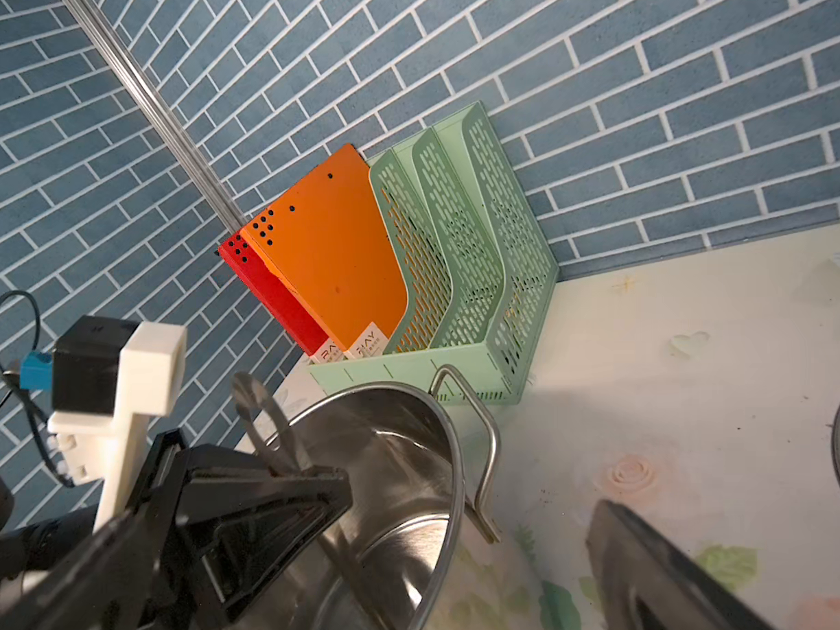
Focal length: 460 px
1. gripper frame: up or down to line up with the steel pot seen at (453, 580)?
Down.
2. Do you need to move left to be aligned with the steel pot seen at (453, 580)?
No.
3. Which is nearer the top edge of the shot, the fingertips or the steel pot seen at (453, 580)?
The fingertips.
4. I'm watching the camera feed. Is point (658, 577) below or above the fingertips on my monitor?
Below.
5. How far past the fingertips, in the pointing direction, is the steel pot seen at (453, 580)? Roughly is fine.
0.10 metres.
